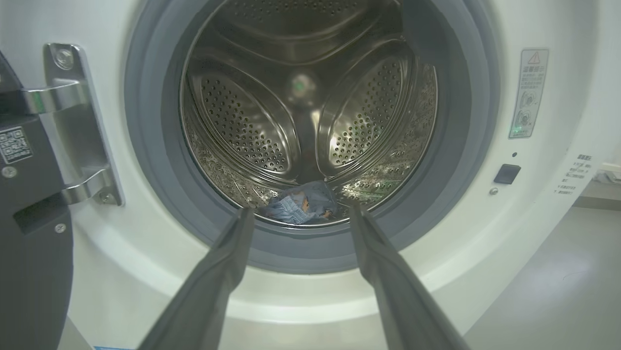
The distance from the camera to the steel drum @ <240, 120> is 22.1 inches.
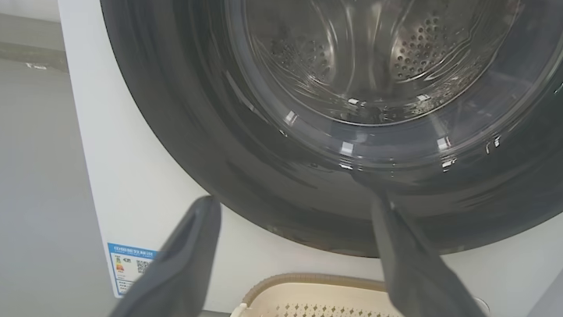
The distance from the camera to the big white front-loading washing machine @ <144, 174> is 17.3 inches.
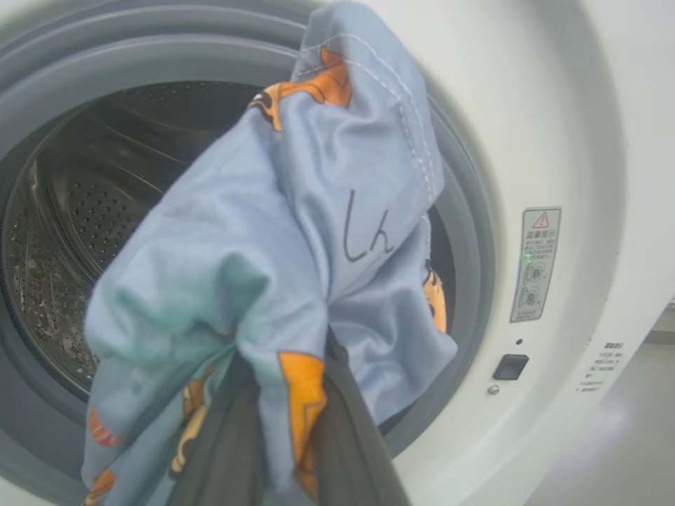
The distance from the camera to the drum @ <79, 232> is 18.1 inches.
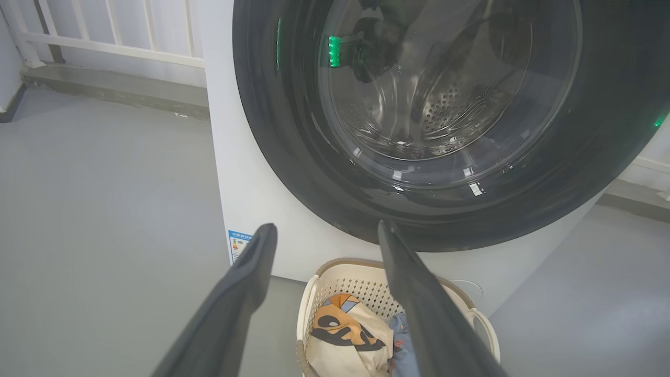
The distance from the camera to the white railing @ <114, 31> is 45.5 inches.
